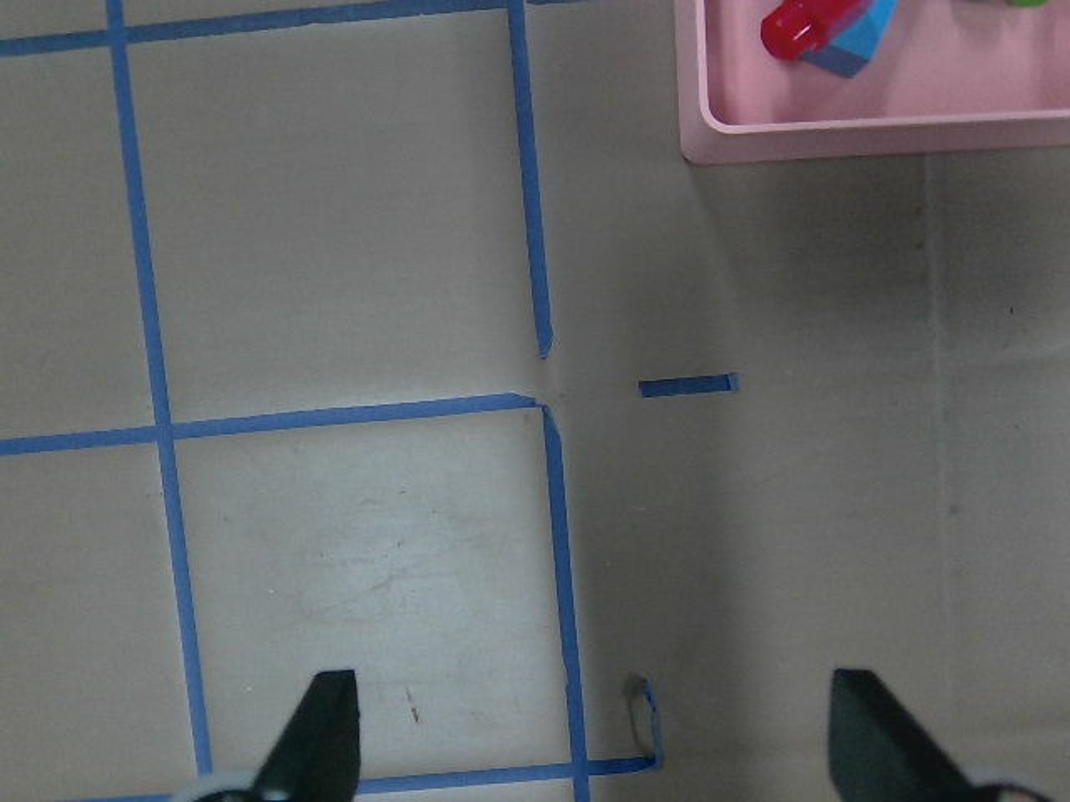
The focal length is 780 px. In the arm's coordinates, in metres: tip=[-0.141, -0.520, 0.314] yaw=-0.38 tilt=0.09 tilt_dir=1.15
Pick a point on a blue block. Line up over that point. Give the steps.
Blue block: pixel (853, 49)
Spot straight below the gripper: (562, 481)
Error right in the image ≈ 0.163 m
Error up in the image ≈ 0.242 m
Image right, in the arm's axes = (cos(yaw), sin(yaw)) = (cos(-0.38), sin(-0.38)) = (0.929, -0.371)
Image up, in the arm's axes = (-sin(yaw), cos(yaw)) = (0.371, 0.929)
Move = error right × image right + error up × image up = 0.163 × (0.929, -0.371) + 0.242 × (0.371, 0.929) = (0.241, 0.164) m
Goal = tip + move = (-0.141, -0.520) + (0.241, 0.164) = (0.100, -0.356) m
Distance to move = √(0.241² + 0.164²) = 0.292 m
Lined up to begin with (within 0.02 m)? 0.292 ≥ 0.02, so no
